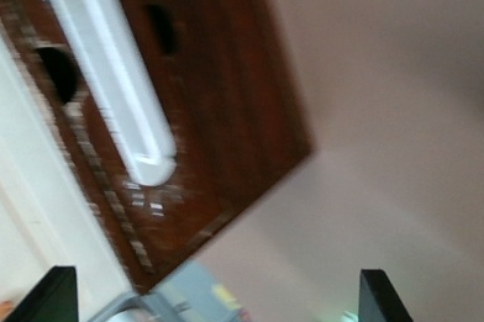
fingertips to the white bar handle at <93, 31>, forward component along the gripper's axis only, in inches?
6.0 in
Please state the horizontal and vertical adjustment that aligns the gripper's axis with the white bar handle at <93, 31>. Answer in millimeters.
Left by 86 mm, up by 70 mm
